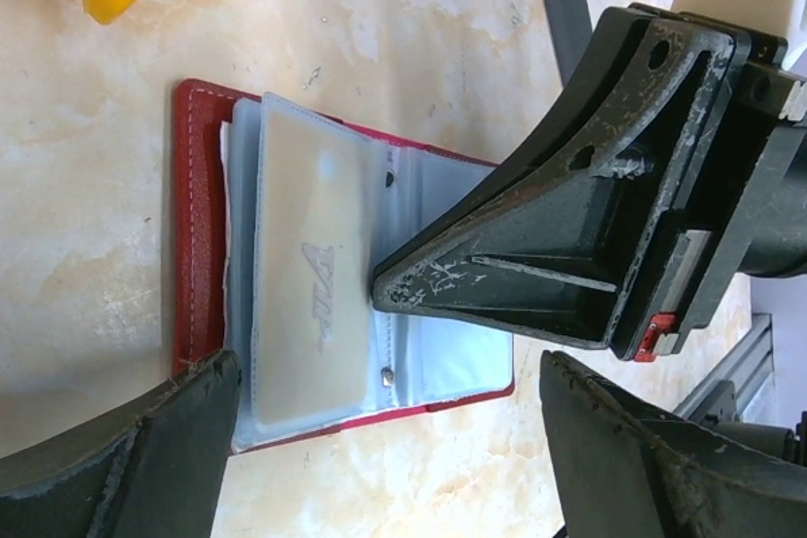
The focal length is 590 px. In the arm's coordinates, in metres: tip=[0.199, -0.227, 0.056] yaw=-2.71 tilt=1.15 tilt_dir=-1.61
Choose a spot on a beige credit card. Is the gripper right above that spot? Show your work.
Beige credit card: at (321, 161)
Where the gripper would land: (302, 361)
Offset right in the picture ≈ 0.003 m
Offset up in the picture ≈ 0.060 m
Picture right, in the arm's axes = (cos(yaw), sin(yaw)) = (cos(-2.71), sin(-2.71)) = (-0.908, -0.418)
Picture up, in the arm's axes = (-sin(yaw), cos(yaw)) = (0.418, -0.908)
Move = offset right * picture right + offset up * picture up = 0.003 * (-0.908, -0.418) + 0.060 * (0.418, -0.908) = (0.022, -0.056) m
Goal = tip + move = (0.199, -0.227) + (0.022, -0.056) = (0.221, -0.283) m
Length of the move = sqrt(0.022^2 + (-0.056)^2) = 0.060 m
Lined up (within 0.02 m)? 0.060 >= 0.02, so no
